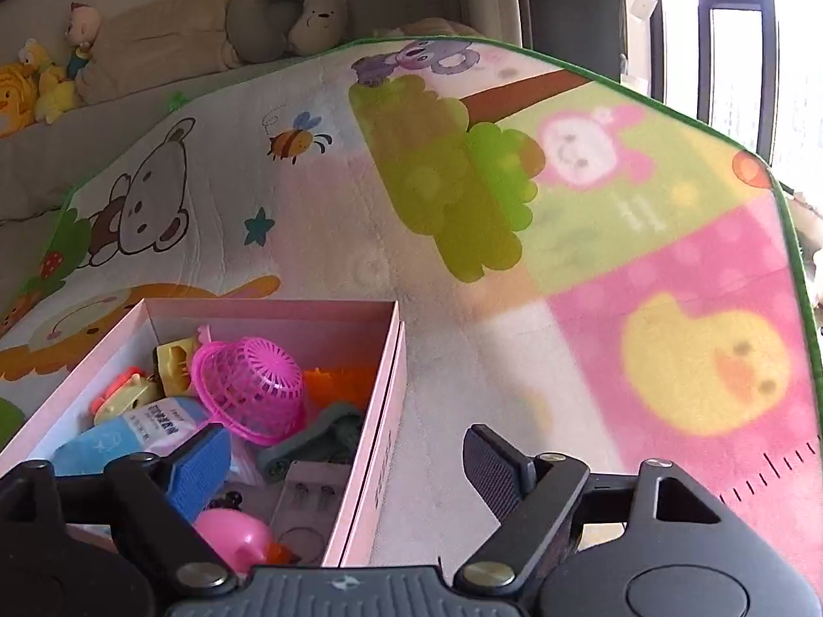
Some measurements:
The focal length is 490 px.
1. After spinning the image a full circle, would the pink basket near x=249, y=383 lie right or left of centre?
Left
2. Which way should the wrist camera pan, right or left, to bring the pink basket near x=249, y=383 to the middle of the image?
Left
